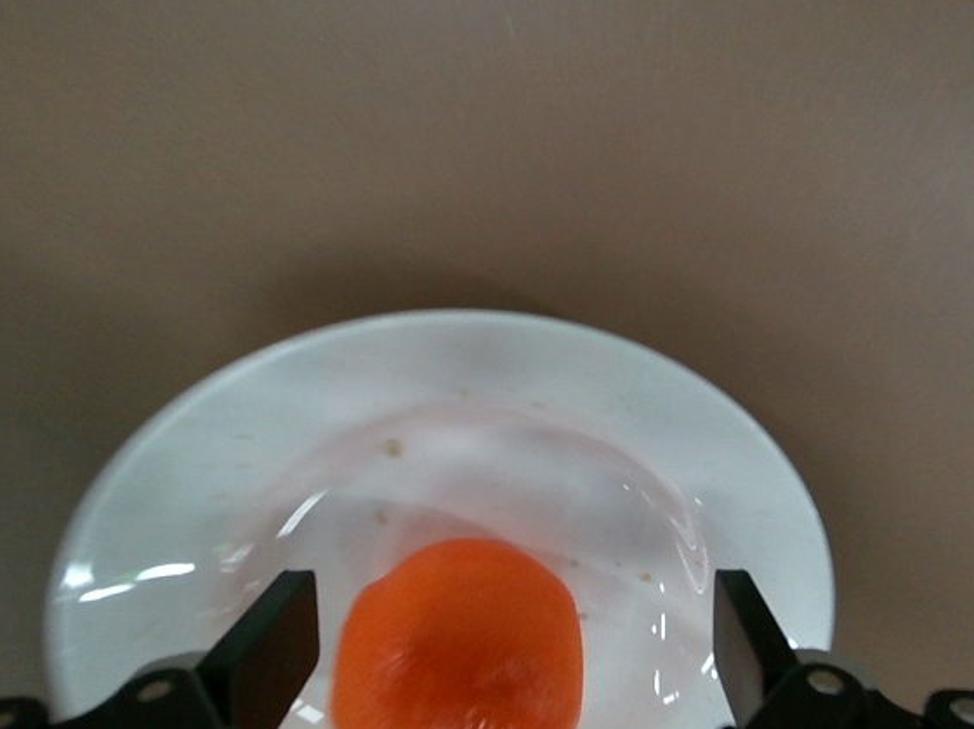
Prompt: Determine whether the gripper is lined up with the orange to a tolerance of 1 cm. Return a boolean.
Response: false

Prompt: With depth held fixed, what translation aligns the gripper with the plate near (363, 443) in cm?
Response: 4.9 cm left, then 2.5 cm up

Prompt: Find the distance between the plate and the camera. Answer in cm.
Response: 20.3 cm

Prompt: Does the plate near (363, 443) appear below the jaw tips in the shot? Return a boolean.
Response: false

